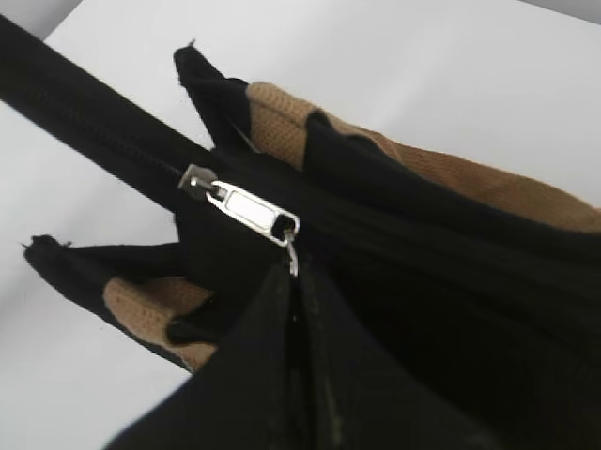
> Checking: how far is pixel (499, 89) from pixel (436, 98), in cm?
4.2
> How far from the camera would you say pixel (436, 98) is, in cm?
33.5
> Between pixel (43, 222) and pixel (499, 89), what's closest to the camera?
pixel (499, 89)
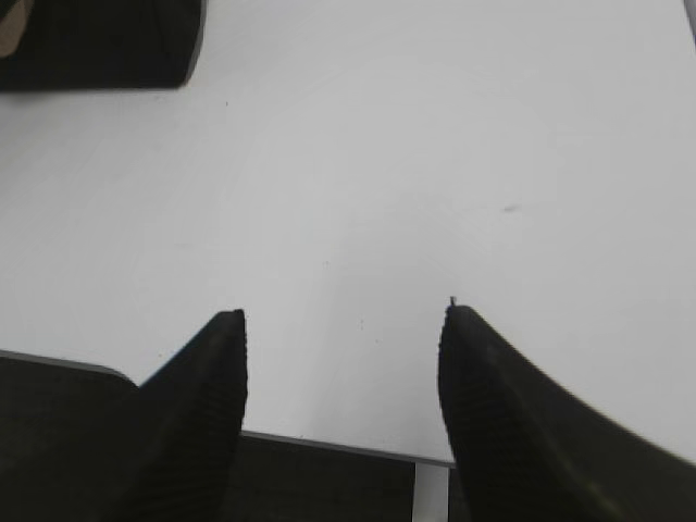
> Checking: how far is pixel (585, 178) from pixel (103, 386), in cm?
80.5
> How far from the camera would you say pixel (430, 56) is, in cm?
30.6
> Between pixel (662, 182) and pixel (103, 386), what's closest to the camera?
pixel (662, 182)
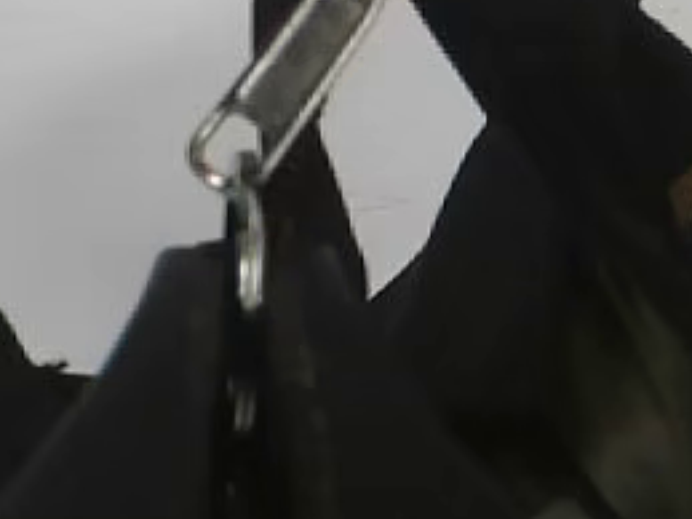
> Checking: how far is pixel (54, 472) from pixel (129, 242), in cm?
29.2
> How far from the camera would you say pixel (129, 242) is, in cm?
37.1
> Between pixel (54, 472) and pixel (215, 17), what's closest to the camera?
pixel (54, 472)
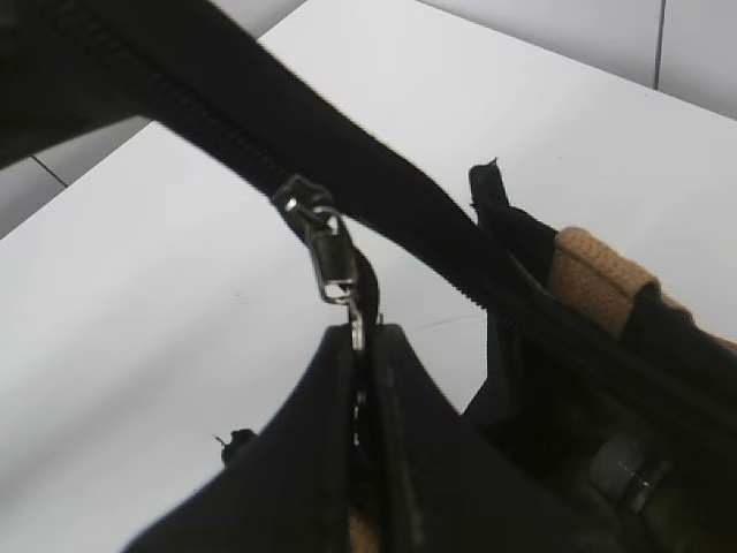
> Checking: how far is pixel (1, 339) from pixel (413, 442), in cm?
50.9
> How far from the camera would you say pixel (77, 264) is, in cm?
48.7
> Between pixel (135, 160) and pixel (697, 63), what's closest to the camera?
pixel (697, 63)
